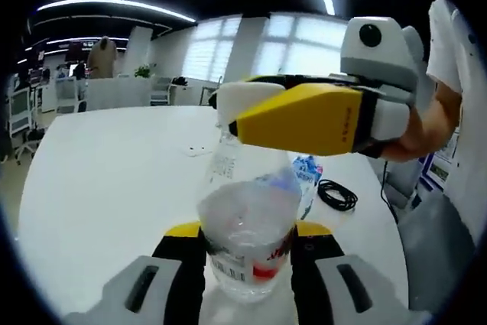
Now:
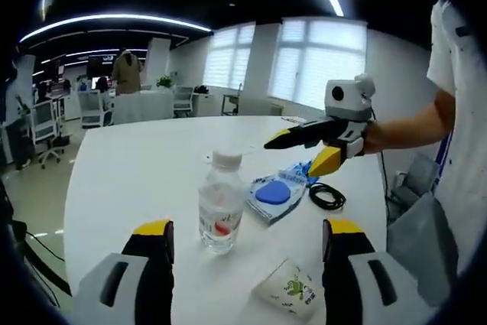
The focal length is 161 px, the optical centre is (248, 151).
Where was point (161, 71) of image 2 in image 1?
[141, 61]
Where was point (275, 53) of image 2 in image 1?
[259, 47]
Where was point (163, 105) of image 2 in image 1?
[139, 93]
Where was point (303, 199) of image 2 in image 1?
[314, 199]
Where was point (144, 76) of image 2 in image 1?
[123, 66]
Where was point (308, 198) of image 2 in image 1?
[318, 197]
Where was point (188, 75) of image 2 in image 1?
[167, 66]
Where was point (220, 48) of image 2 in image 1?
[203, 40]
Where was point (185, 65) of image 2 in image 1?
[165, 56]
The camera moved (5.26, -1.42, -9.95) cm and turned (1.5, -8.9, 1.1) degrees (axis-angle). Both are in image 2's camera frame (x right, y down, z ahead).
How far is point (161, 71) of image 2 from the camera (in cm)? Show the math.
Same point in image 1: (141, 61)
Lens distortion: too large to triangulate
Depth ≈ 462.5 cm
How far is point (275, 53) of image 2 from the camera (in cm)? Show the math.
Same point in image 1: (259, 47)
Lens distortion: too large to triangulate
Depth ≈ 274.3 cm
